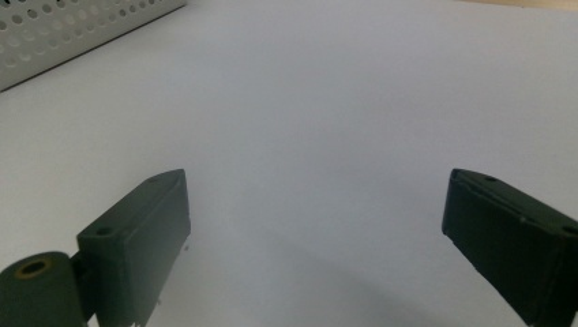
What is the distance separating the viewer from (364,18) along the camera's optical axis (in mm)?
335

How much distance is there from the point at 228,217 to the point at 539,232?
0.470ft

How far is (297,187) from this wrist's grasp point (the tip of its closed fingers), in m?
0.072

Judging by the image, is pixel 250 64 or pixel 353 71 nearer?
pixel 353 71

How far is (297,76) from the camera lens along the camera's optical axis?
26.8cm

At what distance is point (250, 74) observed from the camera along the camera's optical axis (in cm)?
28.1

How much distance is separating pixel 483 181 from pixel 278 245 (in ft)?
0.342

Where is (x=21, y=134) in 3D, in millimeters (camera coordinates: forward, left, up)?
(256, 233, 25)

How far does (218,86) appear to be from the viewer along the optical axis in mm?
272

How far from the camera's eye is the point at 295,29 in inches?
13.23

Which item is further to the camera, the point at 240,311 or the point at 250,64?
the point at 250,64

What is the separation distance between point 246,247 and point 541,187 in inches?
6.60

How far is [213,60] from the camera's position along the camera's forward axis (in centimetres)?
30.9

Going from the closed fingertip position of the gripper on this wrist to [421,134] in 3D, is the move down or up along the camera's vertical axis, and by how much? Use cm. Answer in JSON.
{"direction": "up", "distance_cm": 2.6}

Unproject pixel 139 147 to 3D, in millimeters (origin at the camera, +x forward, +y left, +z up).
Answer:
(225, 114, 12)

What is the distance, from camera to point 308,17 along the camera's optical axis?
0.355 m

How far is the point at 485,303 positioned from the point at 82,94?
35.7cm

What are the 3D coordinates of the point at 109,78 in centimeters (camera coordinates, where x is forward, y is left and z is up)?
(30.8, 18.7, 8.9)

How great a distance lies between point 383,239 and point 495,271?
79mm

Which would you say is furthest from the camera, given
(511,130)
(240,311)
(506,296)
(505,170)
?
(511,130)

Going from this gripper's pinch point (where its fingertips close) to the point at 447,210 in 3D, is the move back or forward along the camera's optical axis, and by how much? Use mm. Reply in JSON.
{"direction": "back", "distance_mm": 20}

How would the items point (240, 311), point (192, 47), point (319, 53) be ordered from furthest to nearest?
point (192, 47) → point (319, 53) → point (240, 311)

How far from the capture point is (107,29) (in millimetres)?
365

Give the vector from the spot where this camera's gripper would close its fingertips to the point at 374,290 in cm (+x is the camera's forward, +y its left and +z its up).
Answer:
(2.6, -3.1, -5.3)

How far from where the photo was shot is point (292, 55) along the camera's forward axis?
0.297 meters

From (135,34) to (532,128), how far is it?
430 mm
